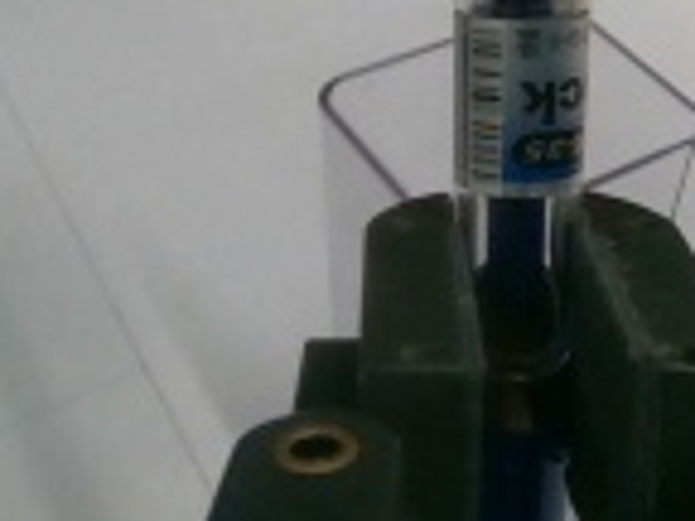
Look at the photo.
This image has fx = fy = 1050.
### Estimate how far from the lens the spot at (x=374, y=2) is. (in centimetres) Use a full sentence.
The spot at (x=374, y=2) lies at roughly 39.1 cm from the camera.

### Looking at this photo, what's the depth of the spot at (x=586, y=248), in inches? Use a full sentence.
The spot at (x=586, y=248) appears at a camera distance of 3.6 in.

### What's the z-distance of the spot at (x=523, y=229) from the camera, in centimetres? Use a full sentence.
The z-distance from the camera to the spot at (x=523, y=229) is 9.7 cm.

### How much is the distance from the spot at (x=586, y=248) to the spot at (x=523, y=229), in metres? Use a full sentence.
The actual distance between the spot at (x=586, y=248) and the spot at (x=523, y=229) is close to 0.007 m.

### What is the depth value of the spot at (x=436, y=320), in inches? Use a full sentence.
In this image, the depth of the spot at (x=436, y=320) is roughly 3.3 in.

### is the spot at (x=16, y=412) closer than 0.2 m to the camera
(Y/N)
N.

